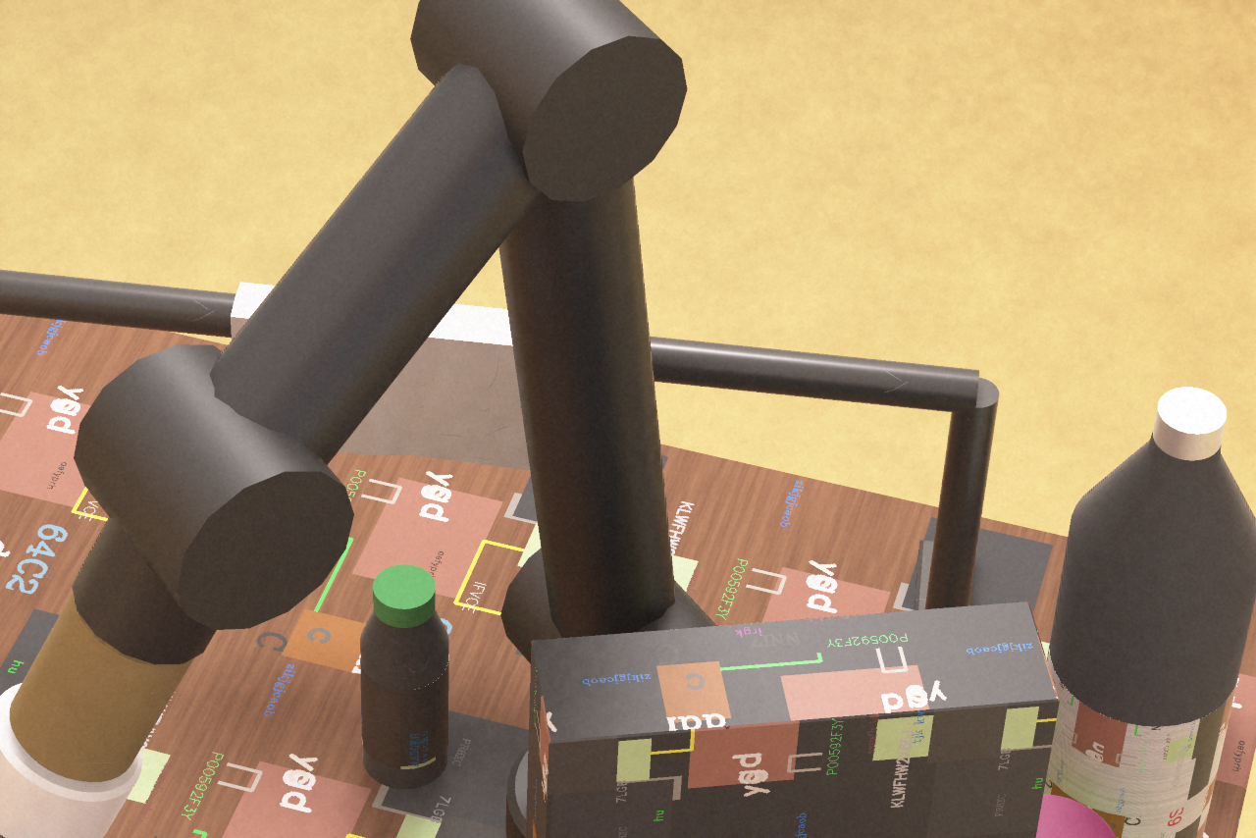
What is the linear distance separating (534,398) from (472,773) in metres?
0.332

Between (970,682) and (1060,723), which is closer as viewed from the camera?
(970,682)

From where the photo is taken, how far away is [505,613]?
1.713 meters

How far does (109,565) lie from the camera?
1409mm

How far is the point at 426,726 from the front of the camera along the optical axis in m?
1.794

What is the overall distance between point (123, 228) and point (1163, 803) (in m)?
1.765

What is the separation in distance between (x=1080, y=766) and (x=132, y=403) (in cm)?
52.8

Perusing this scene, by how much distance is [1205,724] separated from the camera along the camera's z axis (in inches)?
65.85

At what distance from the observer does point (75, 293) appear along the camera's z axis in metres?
1.780

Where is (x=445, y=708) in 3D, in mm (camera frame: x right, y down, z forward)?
(-90, 143, 1803)

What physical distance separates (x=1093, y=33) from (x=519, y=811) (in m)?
1.933

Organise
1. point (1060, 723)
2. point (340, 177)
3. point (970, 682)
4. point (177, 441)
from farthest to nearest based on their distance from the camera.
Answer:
1. point (340, 177)
2. point (1060, 723)
3. point (970, 682)
4. point (177, 441)

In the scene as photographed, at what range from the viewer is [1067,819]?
166.5cm

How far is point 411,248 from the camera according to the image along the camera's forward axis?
4.590 feet

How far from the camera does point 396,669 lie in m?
1.763

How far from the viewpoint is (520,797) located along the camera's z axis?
1775 millimetres

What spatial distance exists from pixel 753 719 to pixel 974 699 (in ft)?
0.299

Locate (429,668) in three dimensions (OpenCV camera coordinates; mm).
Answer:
(-96, 121, 1767)

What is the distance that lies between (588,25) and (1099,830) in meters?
0.484

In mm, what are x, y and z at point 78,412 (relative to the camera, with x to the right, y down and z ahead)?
(-303, -4, 2012)

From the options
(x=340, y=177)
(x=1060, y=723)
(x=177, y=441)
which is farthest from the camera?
(x=340, y=177)

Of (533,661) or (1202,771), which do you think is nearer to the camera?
(533,661)

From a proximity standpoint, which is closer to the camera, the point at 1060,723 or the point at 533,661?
the point at 533,661
